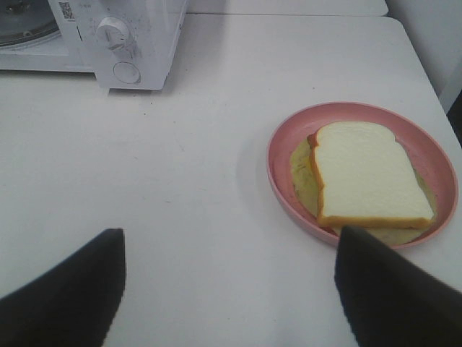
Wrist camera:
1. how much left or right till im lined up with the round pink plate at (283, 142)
73 mm to the right, more or less.
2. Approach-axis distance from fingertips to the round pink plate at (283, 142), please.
329 mm from the fingertips.
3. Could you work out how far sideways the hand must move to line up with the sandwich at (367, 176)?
I'd say 146 mm to the right.
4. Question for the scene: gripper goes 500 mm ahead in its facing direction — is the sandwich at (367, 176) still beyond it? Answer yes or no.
No
